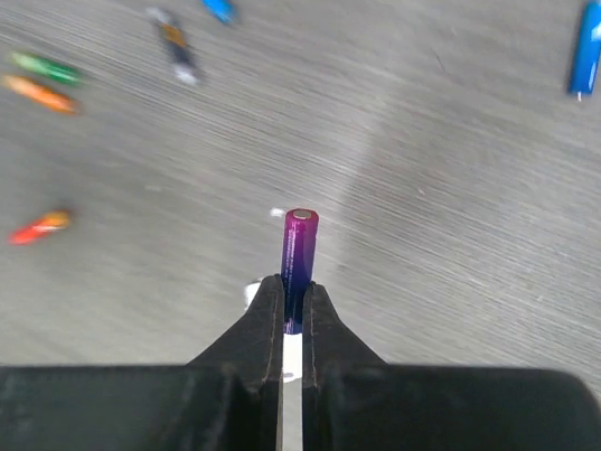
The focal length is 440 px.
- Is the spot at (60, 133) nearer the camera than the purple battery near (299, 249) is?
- no
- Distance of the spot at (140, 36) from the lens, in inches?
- 10.1 in
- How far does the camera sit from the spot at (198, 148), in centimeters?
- 25.9 cm
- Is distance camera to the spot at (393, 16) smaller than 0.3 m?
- yes
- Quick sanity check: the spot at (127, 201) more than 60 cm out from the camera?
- no
